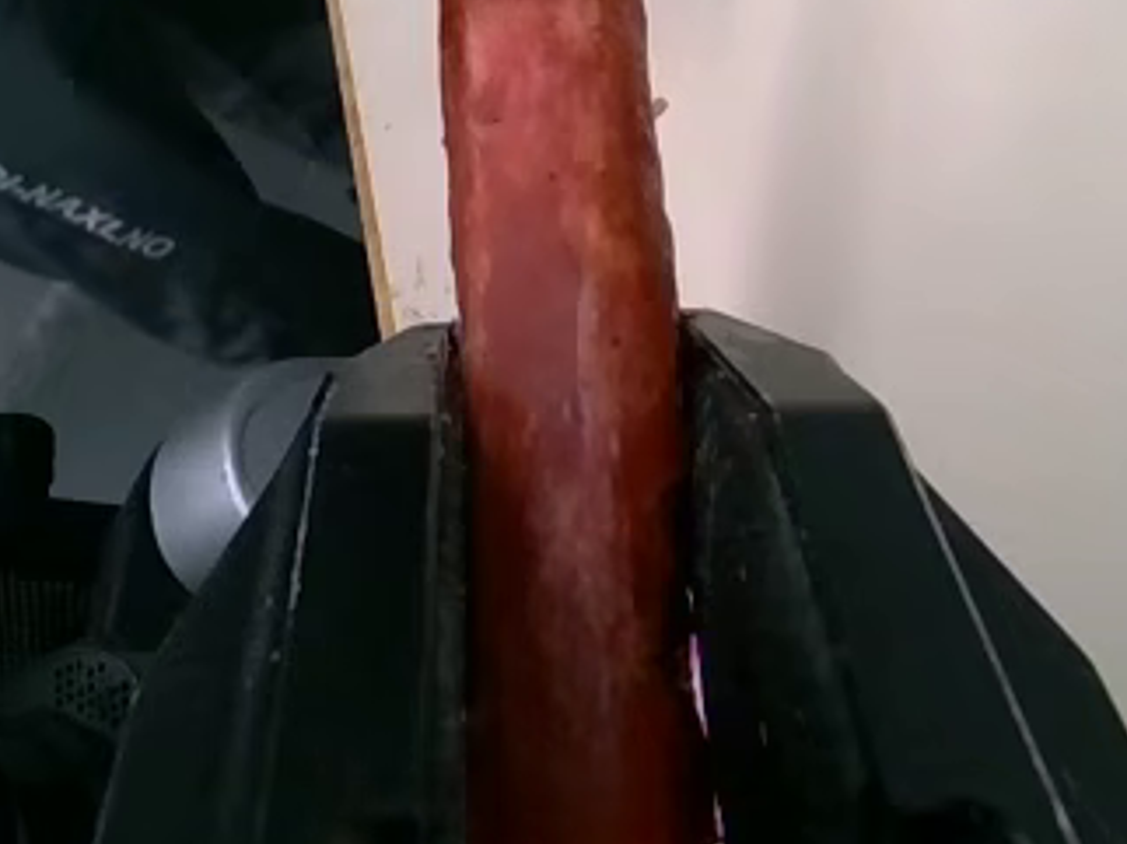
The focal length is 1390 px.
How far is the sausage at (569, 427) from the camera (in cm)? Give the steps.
True size ≈ 1.3 cm
Opposite edges: (468, 431), (681, 424)
Size in pixels = √((681 − 468)² + (431 − 424)²) = 213 px
Distance = focal length × true size ÷ size in pixels = 1390 × 1.3 ÷ 213 = 8.5 cm
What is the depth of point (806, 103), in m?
0.230
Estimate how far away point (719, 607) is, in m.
0.077
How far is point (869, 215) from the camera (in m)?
0.215
